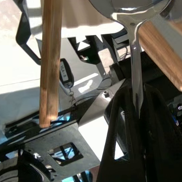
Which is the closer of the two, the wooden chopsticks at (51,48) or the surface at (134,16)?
The surface at (134,16).

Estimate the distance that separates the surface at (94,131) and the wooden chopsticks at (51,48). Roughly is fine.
11 in.

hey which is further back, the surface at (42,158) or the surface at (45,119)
The surface at (42,158).

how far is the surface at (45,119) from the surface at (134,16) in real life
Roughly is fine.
3 in.

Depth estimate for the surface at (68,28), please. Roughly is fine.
7 in.

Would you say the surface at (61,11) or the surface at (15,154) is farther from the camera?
The surface at (15,154).

